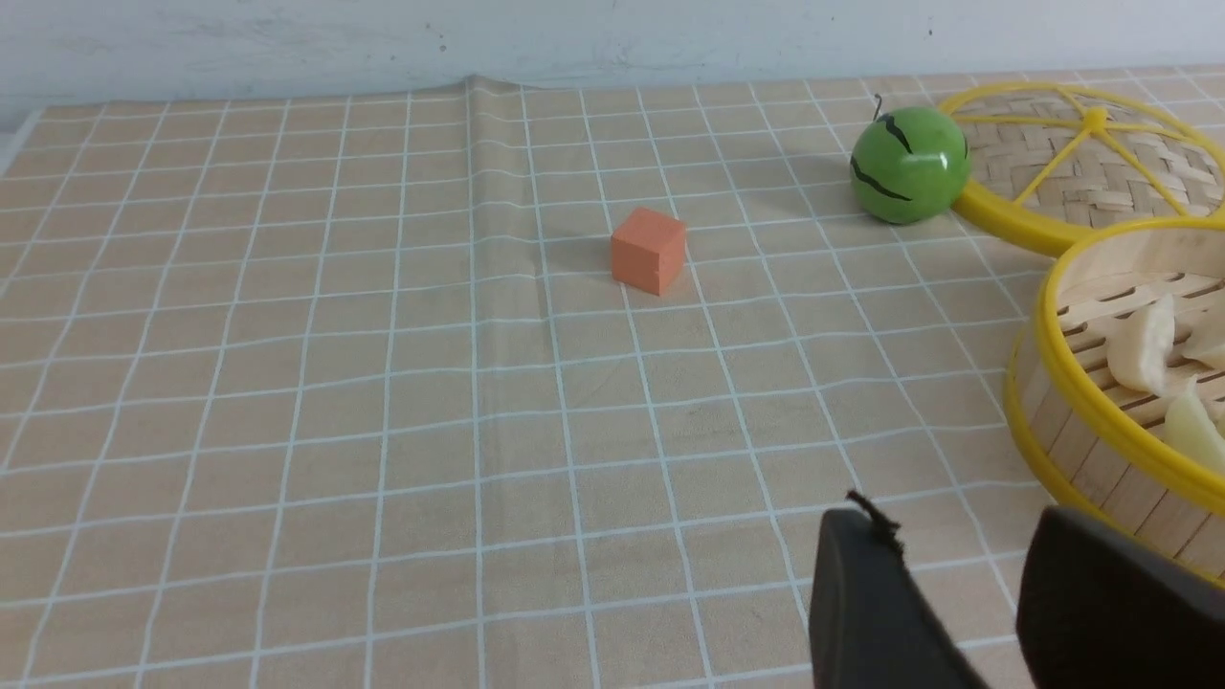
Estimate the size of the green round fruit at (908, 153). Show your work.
True size ≈ 7.5 cm
Edge pixels: (904, 107), (915, 221)
Apparent size = sqrt((915 - 904)^2 + (221 - 107)^2) = 115 px
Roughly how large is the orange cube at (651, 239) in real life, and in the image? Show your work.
True size ≈ 4.8 cm
Edge pixels: (634, 286), (661, 213)
Apparent size = sqrt((661 - 634)^2 + (286 - 213)^2) = 78 px
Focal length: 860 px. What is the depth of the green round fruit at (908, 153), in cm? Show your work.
Depth = focal length * true size / apparent size = 860 * 7.5 / 115 = 56.1 cm
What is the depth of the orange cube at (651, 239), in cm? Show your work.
Depth = focal length * true size / apparent size = 860 * 4.8 / 78 = 52.9 cm
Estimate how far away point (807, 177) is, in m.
0.631
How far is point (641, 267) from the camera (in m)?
0.526
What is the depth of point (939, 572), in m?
0.401
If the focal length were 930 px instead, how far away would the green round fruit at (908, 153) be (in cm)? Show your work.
Depth = focal length * true size / apparent size = 930 * 7.5 / 115 = 60.7 cm
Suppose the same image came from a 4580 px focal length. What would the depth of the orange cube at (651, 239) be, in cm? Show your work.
Depth = focal length * true size / apparent size = 4580 * 4.8 / 78 = 281.8 cm
